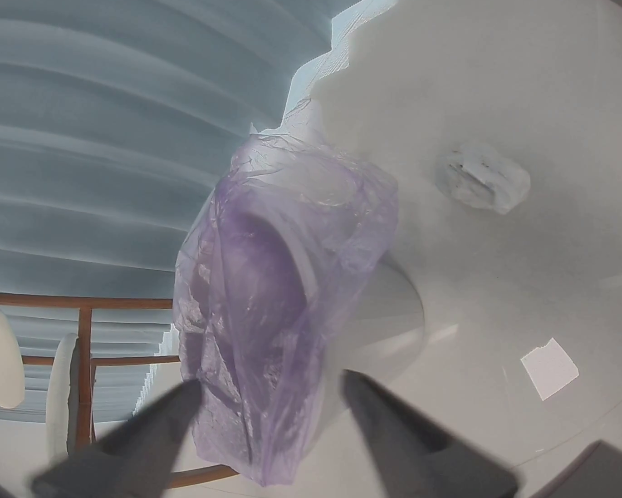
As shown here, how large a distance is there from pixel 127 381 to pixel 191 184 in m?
1.766

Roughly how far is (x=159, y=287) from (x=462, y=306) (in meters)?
0.860

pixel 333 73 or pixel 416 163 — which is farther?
pixel 333 73

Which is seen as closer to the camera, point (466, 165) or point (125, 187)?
point (466, 165)

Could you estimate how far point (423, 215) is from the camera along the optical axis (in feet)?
1.010

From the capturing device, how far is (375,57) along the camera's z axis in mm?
396

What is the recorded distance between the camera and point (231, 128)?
1.788ft

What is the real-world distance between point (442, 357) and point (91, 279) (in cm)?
93.8

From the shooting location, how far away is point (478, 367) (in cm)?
21.7

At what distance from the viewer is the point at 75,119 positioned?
0.318 meters

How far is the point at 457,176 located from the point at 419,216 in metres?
0.097

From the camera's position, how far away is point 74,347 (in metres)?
0.311

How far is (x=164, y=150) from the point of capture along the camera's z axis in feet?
1.588

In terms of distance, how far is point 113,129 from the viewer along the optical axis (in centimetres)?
37.9

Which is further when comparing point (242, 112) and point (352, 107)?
point (242, 112)

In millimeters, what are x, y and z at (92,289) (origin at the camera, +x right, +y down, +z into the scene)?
(-746, 132, 592)

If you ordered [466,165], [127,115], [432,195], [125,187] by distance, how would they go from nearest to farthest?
[466,165] → [432,195] → [127,115] → [125,187]

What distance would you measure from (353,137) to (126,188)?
567 millimetres

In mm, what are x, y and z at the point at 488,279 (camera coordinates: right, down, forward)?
(202, 31, 235)

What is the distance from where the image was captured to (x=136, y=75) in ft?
1.137

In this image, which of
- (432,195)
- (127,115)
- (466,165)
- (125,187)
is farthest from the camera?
(125,187)

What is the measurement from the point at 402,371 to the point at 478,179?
0.775 feet

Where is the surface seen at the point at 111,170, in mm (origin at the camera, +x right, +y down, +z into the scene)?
(-500, -213, 458)
